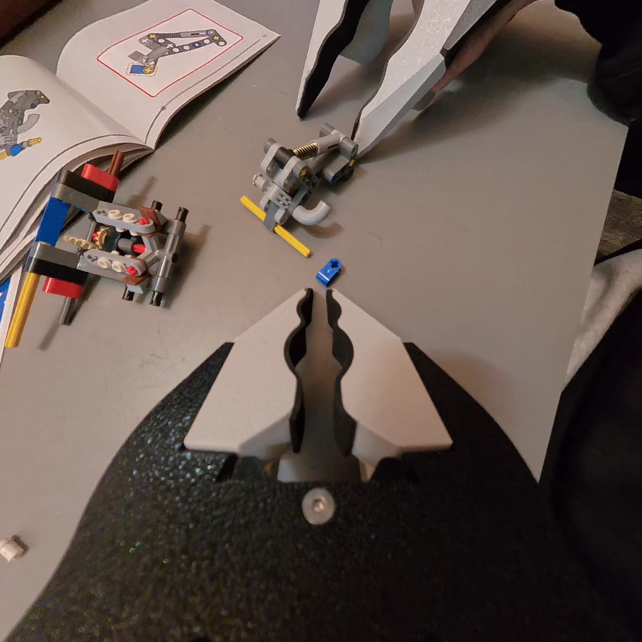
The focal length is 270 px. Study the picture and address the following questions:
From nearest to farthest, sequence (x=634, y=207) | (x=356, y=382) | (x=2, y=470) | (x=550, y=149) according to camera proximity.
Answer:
(x=356, y=382), (x=2, y=470), (x=550, y=149), (x=634, y=207)

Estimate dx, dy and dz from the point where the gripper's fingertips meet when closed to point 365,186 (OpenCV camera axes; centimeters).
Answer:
(2.9, -7.2, 1.9)

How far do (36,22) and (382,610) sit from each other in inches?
15.82

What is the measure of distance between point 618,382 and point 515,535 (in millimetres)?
161

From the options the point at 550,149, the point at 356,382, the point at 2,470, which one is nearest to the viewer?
the point at 356,382

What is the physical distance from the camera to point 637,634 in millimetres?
105

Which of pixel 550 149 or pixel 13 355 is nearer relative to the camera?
pixel 13 355

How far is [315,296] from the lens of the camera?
0.154m

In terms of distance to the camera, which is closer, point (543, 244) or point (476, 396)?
point (476, 396)

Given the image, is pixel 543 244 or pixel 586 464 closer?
pixel 586 464

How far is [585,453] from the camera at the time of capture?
0.452 feet

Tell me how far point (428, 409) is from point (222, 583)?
0.187 feet

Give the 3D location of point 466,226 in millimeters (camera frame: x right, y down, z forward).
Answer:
(88, -57, 164)

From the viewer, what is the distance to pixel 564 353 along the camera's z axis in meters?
0.144

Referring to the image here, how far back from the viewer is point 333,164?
6.18 inches

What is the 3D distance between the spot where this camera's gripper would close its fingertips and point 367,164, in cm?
9.6

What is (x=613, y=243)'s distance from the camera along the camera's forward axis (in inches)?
35.52

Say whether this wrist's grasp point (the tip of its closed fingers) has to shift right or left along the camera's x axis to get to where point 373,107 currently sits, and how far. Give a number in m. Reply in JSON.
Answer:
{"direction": "right", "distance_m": 0.029}

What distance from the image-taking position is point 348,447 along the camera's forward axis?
0.076m

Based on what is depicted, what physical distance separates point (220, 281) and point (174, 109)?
12.3 cm

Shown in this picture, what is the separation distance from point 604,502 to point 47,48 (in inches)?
17.91

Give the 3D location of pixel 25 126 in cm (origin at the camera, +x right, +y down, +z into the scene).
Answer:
(-17.2, -11.3, 15.7)

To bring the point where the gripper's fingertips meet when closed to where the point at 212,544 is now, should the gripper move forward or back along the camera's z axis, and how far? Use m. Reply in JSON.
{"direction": "back", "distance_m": 0.108}

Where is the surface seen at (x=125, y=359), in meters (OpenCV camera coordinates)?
(-0.106, 0.021, 0.146)

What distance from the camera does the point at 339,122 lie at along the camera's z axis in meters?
0.185

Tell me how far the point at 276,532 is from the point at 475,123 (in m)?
0.246

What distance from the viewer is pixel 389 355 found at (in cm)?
9.1
